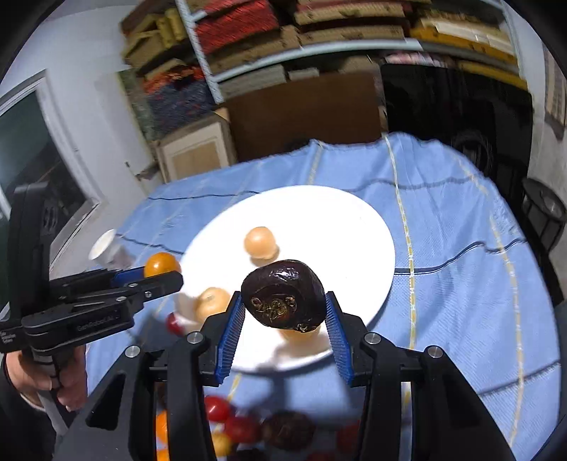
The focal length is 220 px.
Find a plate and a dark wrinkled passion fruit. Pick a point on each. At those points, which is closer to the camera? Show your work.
Plate: pixel (347, 227), depth ≈ 27.0 cm
Dark wrinkled passion fruit: pixel (283, 298), depth ≈ 10.4 cm
Comparison: 10.4 < 27.0
Closer: dark wrinkled passion fruit
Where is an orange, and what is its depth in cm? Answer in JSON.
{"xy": [161, 264], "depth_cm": 17.2}
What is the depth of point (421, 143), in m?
0.385
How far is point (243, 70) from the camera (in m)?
0.902
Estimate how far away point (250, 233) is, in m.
0.254
